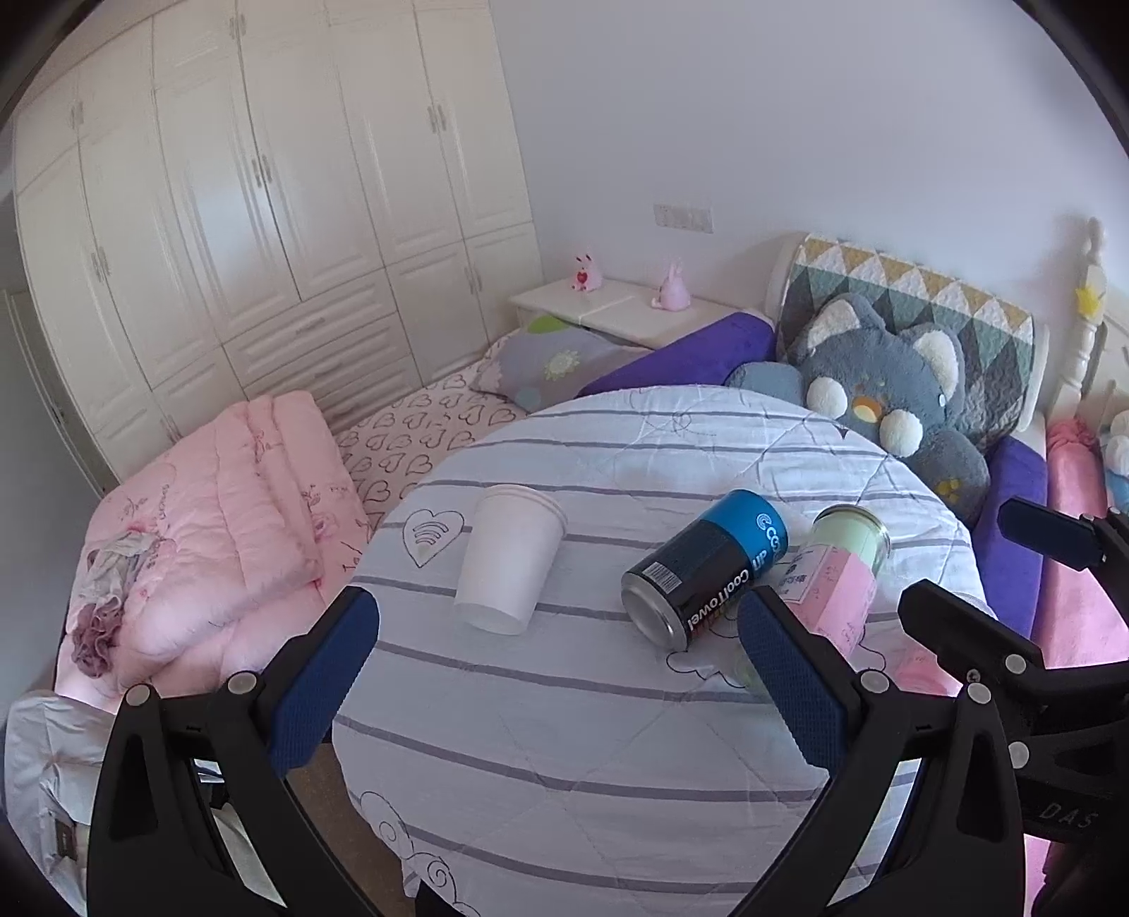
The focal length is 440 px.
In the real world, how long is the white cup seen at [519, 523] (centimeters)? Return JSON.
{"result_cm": 10.8}
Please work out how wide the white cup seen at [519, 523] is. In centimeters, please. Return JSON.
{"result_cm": 6.1}
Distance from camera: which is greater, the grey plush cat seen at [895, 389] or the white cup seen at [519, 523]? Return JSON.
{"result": "grey plush cat"}
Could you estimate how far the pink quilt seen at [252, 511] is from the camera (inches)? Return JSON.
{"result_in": 29.9}
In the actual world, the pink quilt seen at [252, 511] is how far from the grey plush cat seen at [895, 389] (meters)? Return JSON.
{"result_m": 1.340}
